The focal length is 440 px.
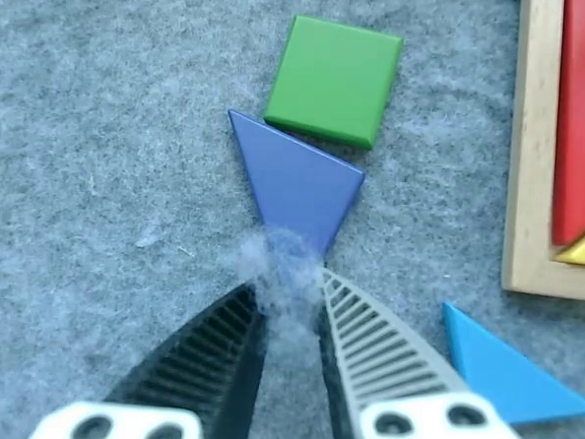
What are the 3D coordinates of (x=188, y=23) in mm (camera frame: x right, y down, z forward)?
(-35, -66, 151)

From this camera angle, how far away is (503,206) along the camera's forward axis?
0.433 ft

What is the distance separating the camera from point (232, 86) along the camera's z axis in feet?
0.479

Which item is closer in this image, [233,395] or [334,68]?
[233,395]

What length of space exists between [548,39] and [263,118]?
0.286 feet

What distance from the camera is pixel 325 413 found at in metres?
0.129

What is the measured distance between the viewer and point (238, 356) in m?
0.097

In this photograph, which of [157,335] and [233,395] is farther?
[157,335]

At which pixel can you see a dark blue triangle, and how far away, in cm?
[298, 181], 13.1 cm

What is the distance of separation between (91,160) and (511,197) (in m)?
0.131

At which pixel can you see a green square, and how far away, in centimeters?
(332, 79), 13.2 centimeters

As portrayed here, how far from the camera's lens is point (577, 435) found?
0.121 metres

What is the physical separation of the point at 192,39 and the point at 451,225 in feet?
0.340

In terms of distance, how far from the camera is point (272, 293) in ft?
0.385

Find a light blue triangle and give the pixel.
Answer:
(505, 368)

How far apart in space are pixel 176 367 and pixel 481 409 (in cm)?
5.8

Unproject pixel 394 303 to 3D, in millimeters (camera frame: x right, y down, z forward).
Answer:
(30, 25, 132)

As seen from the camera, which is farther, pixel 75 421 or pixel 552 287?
pixel 552 287

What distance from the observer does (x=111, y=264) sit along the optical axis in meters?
0.142

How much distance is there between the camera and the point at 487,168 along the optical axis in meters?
0.134
